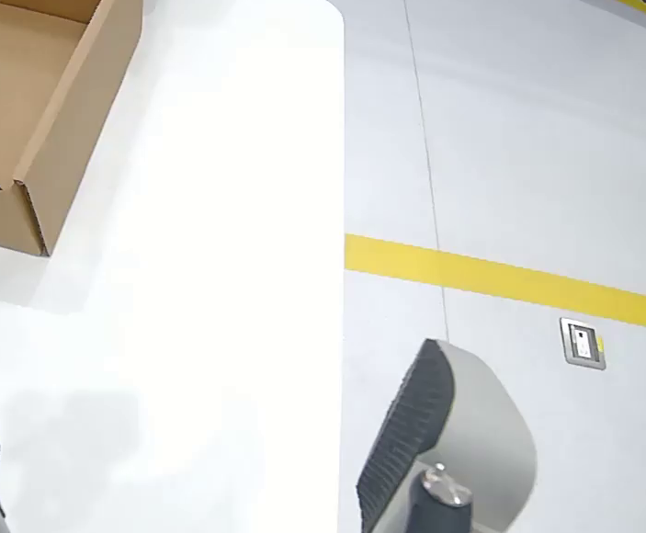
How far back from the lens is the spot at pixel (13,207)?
0.195 metres.
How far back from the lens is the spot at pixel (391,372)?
0.996 metres.
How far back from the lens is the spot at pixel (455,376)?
0.095 metres.
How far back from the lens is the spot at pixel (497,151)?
1.421 metres.
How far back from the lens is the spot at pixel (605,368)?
1.215 metres.
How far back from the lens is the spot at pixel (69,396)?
0.207 metres.
